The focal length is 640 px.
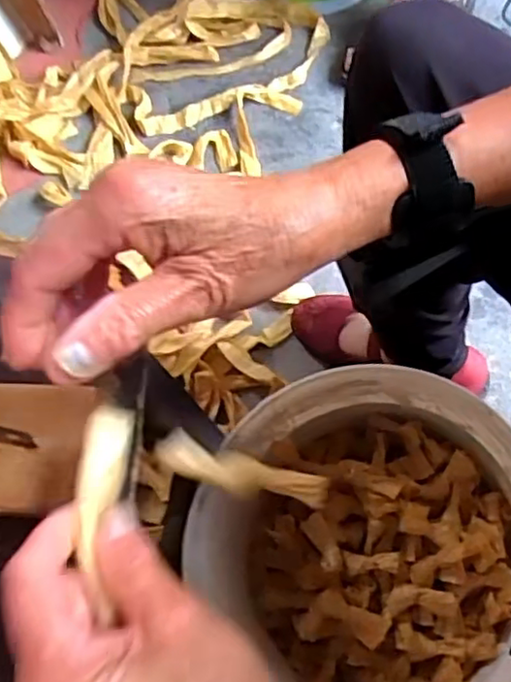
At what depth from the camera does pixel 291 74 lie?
954 mm

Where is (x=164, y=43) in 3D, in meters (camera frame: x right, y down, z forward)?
(-0.127, -0.458, 1.017)

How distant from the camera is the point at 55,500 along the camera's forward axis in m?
0.30

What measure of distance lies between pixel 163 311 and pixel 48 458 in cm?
11.3

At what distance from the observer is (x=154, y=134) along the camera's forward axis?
961mm

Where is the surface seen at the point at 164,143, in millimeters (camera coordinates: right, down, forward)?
(-115, -276, 925)

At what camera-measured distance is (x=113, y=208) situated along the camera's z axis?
9.03 inches

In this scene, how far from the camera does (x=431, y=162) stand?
24.1 cm

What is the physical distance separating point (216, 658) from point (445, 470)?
356 millimetres

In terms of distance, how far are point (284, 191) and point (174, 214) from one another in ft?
0.14

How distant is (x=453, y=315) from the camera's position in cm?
55.6

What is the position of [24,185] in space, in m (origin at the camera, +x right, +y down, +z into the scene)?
(-0.307, -0.218, 0.970)

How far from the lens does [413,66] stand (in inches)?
13.11

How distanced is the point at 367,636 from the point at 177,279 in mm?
371

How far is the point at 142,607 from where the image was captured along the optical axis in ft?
0.76

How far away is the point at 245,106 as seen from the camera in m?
0.95
